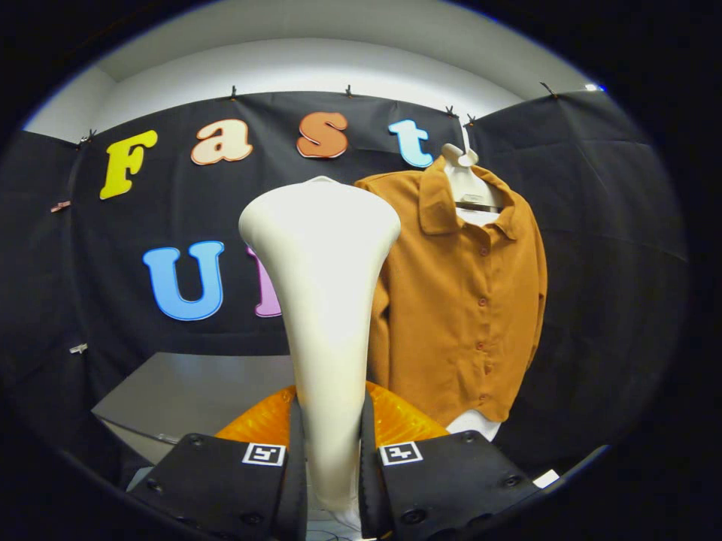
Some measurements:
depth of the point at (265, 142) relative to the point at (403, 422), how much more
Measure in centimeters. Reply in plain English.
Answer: From the viewpoint, the point at (265, 142) is farther than the point at (403, 422) by approximately 66.9 cm.
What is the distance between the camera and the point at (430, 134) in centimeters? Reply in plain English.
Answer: The point at (430, 134) sits 100.7 cm from the camera.
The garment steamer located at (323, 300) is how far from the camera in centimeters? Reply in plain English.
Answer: The garment steamer located at (323, 300) sits 10.1 cm from the camera.
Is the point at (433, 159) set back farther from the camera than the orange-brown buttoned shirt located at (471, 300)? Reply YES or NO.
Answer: YES
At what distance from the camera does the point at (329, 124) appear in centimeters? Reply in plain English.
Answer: From the lens, the point at (329, 124) is about 82.9 cm away.
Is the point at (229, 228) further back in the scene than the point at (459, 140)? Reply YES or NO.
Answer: NO
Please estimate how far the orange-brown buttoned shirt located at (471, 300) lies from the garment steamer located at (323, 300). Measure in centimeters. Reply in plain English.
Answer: Measured point to point, the orange-brown buttoned shirt located at (471, 300) and the garment steamer located at (323, 300) are 37.8 cm apart.
